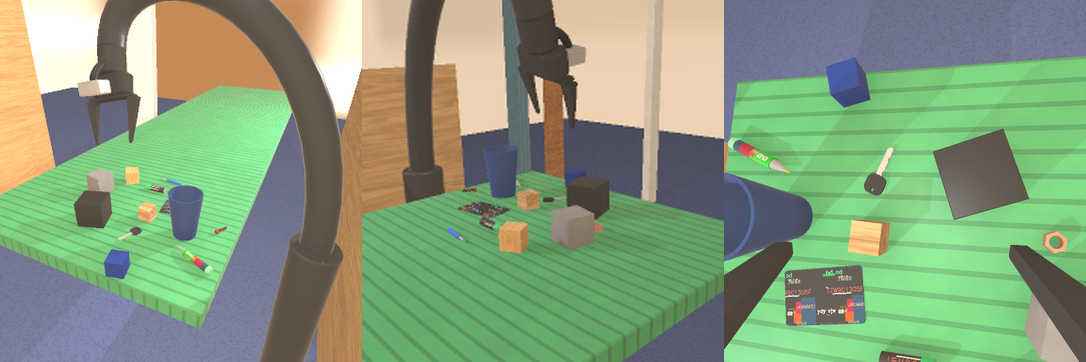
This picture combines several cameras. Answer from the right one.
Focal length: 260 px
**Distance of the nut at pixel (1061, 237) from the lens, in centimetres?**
21.8 centimetres

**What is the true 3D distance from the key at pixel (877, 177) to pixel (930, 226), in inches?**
2.9 inches

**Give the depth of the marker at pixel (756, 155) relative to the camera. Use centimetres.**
28.5 centimetres

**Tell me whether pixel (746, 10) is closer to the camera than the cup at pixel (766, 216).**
no

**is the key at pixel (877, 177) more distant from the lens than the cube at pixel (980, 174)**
yes

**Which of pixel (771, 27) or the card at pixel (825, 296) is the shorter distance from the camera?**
the card at pixel (825, 296)

